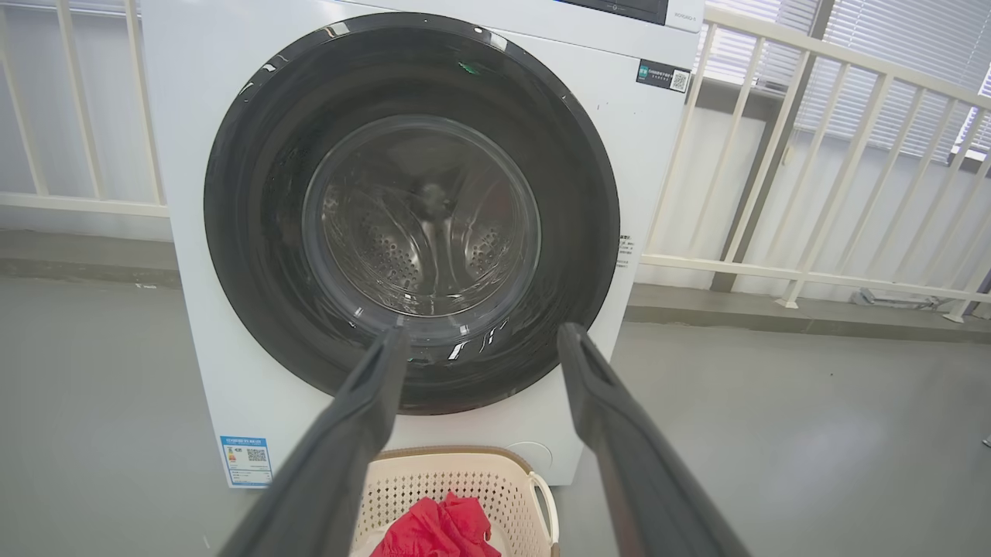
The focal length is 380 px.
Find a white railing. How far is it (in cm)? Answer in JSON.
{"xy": [886, 279], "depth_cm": 157.8}
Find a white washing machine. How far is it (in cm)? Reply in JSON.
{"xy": [414, 145], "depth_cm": 44.5}
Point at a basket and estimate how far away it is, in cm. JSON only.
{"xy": [483, 473], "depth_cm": 58.8}
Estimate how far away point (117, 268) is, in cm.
114.4
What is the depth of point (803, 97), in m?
1.34
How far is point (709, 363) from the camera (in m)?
1.18
